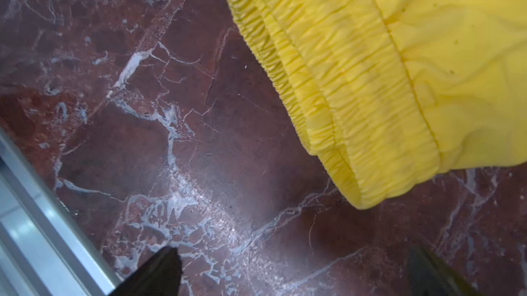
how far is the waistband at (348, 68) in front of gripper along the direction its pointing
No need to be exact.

5 centimetres

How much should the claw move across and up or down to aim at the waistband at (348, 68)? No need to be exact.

3 centimetres right, 6 centimetres up

